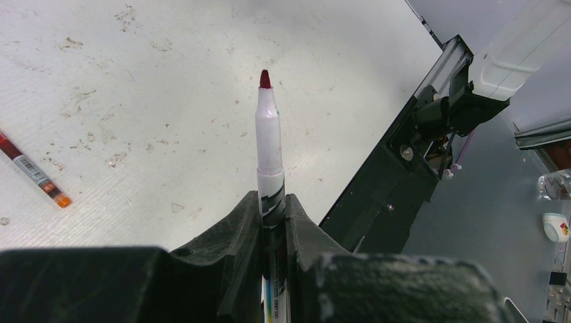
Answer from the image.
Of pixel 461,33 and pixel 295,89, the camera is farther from pixel 461,33.
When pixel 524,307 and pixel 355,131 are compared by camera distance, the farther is pixel 524,307.
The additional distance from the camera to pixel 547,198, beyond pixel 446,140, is 13.2 cm.
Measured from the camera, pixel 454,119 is 43.9 cm away.
